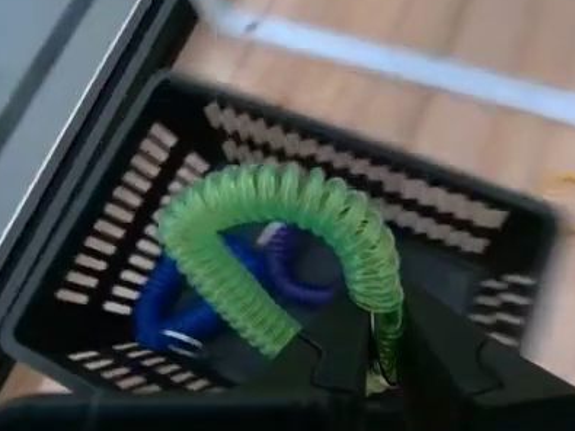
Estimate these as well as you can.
distance the surface at (328, 369) and the black basket at (102, 267)
Answer: 14.5 cm
distance the surface at (495, 242) and the surface at (124, 194)
Answer: 14.0 cm
distance the surface at (243, 408) and the surface at (482, 70)
Answer: 21.5 cm
distance the surface at (313, 108) and the surface at (374, 58)
Answer: 3.8 cm
